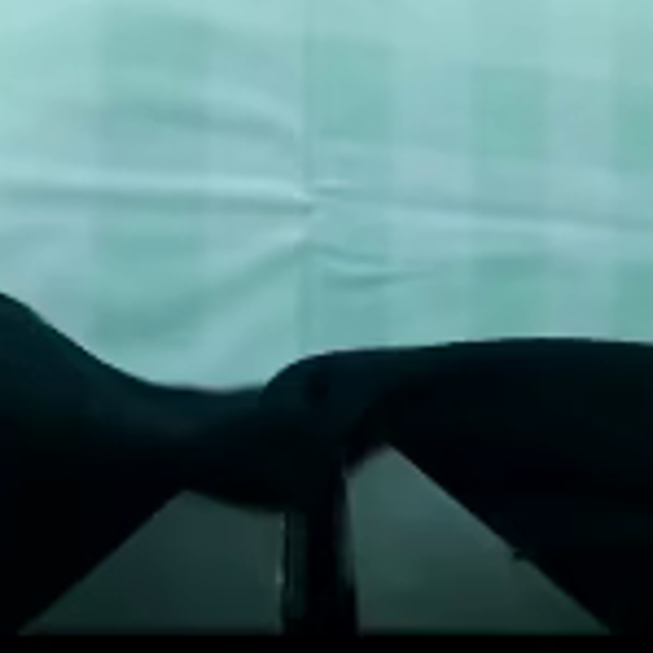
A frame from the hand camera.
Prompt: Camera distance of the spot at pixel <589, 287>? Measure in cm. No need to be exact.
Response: 46 cm.

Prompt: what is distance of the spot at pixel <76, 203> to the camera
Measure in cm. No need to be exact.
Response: I'd estimate 36 cm.

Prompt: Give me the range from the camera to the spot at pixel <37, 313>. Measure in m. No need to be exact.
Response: It's roughly 0.35 m from the lens.

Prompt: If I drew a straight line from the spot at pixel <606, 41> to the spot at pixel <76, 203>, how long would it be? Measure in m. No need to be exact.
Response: Around 0.25 m, point to point.

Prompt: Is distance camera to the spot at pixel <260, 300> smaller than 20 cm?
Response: No.

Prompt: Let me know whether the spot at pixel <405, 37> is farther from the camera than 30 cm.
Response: Yes.

